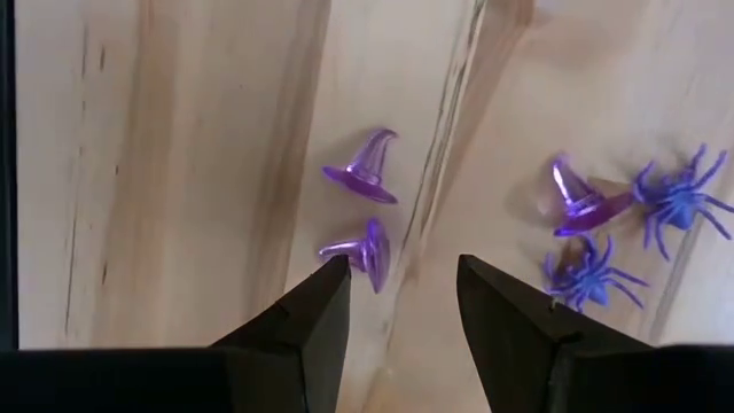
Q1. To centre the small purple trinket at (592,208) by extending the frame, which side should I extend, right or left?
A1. right

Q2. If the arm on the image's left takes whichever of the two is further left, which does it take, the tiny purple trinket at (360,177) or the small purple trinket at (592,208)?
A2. the tiny purple trinket

